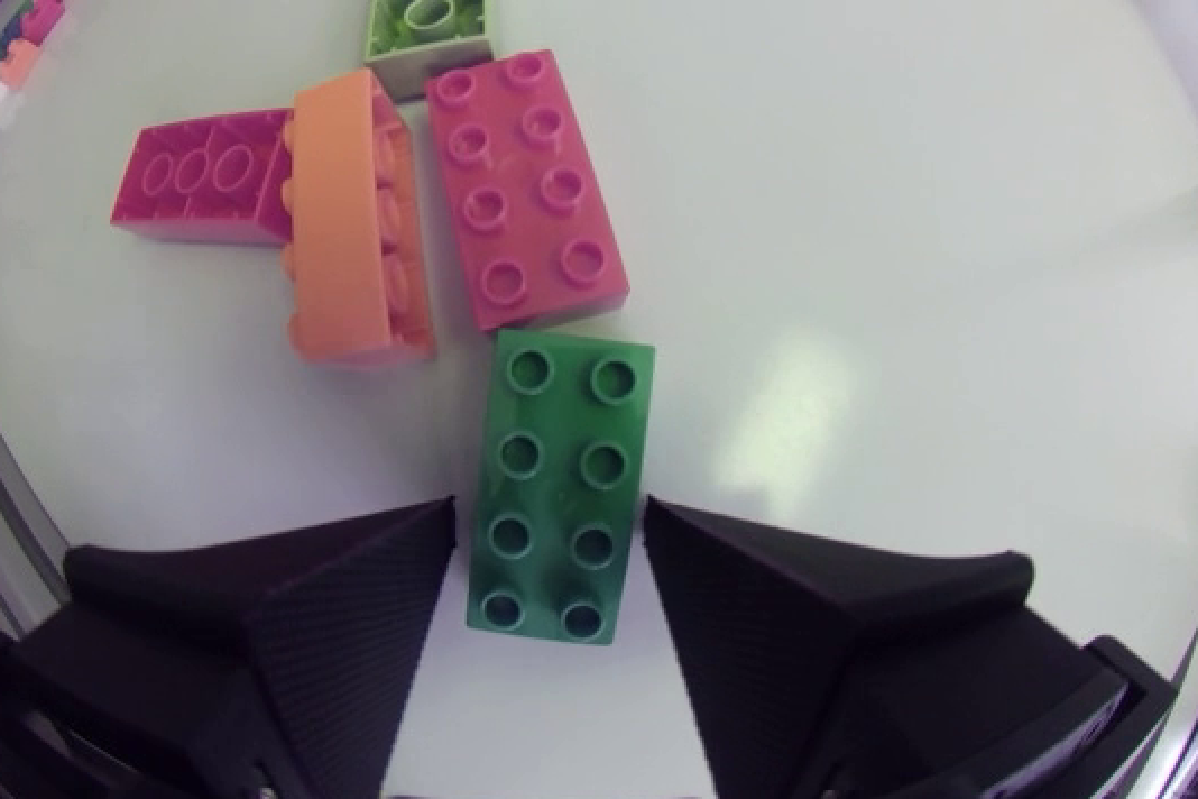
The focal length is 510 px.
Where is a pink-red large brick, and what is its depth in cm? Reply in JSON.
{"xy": [528, 185], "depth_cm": 10.0}
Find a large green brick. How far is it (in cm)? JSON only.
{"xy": [561, 485], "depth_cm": 10.1}
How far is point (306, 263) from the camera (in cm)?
9.0
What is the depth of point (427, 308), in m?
0.115
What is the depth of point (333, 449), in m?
0.119
